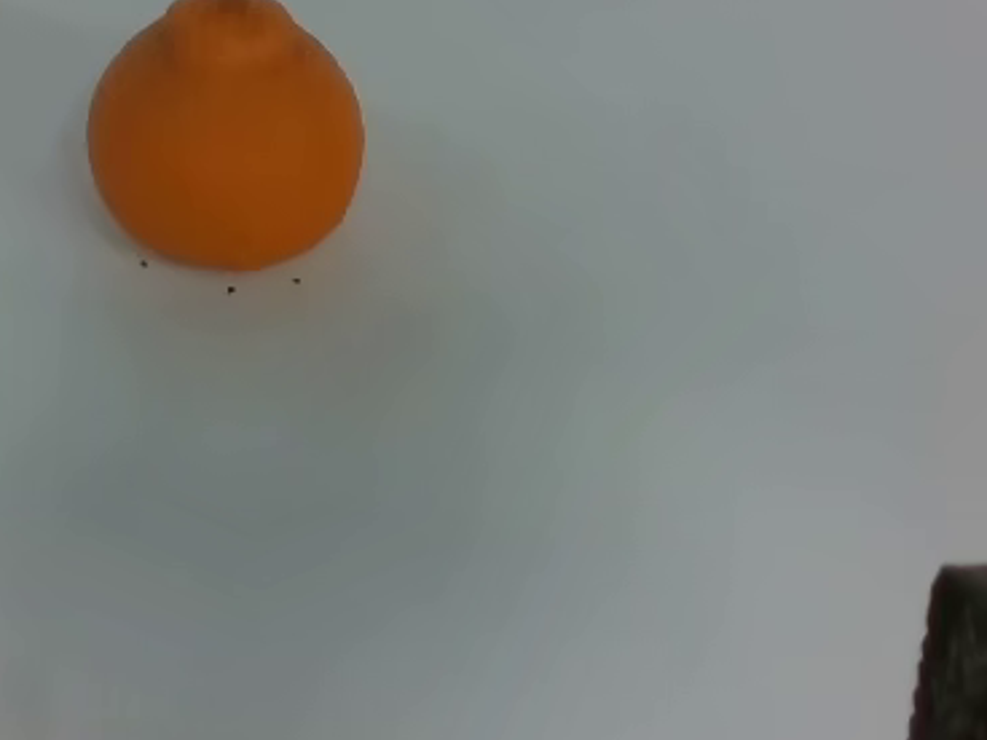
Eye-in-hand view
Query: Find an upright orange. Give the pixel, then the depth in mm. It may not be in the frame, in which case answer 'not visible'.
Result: <223, 140>, 454 mm
